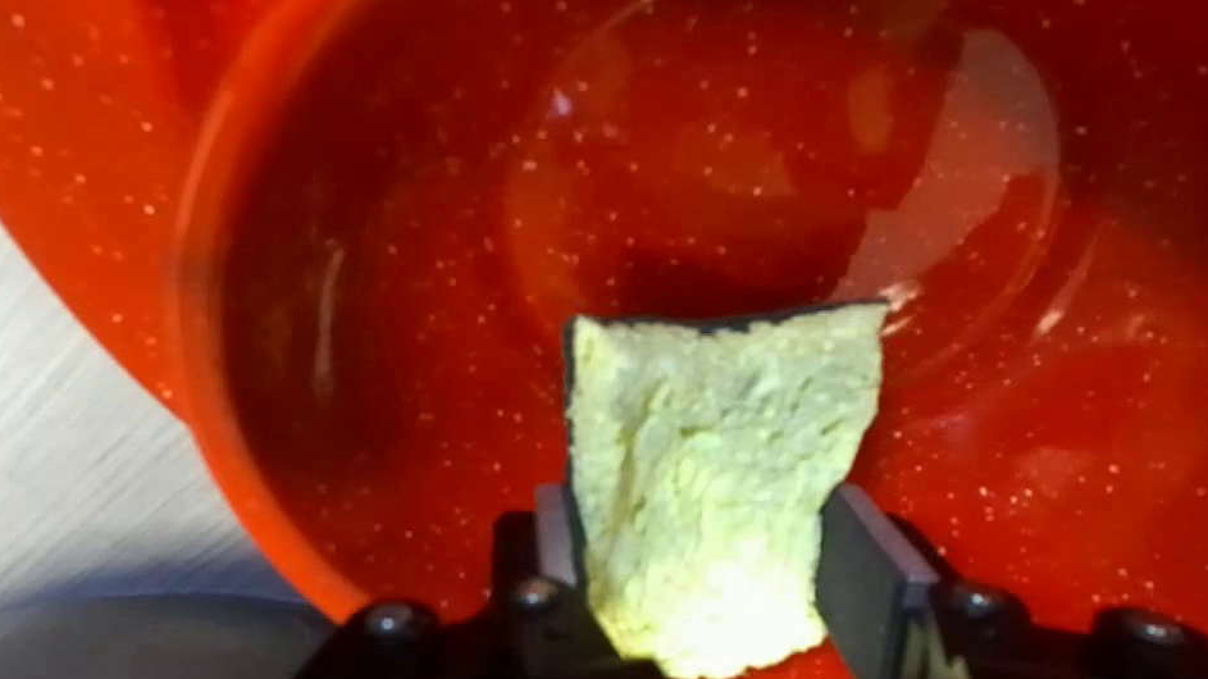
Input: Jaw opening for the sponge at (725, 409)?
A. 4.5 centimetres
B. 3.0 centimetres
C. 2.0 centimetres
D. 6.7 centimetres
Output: A
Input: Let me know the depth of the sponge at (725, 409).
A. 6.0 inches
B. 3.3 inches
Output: A
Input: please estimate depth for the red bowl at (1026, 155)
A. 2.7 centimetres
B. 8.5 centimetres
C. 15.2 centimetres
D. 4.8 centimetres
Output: C
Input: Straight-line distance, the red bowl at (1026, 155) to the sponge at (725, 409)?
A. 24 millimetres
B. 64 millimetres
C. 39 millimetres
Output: B
